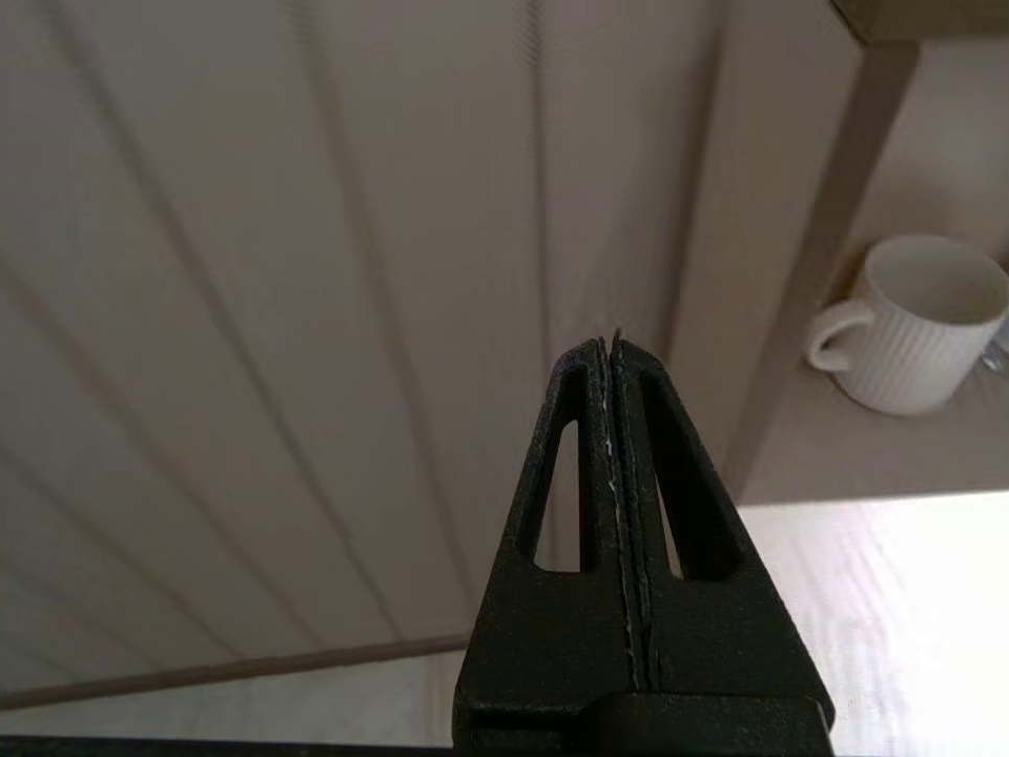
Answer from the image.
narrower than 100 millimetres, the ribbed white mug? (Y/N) N
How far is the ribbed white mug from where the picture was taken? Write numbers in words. Four hundred fifty millimetres
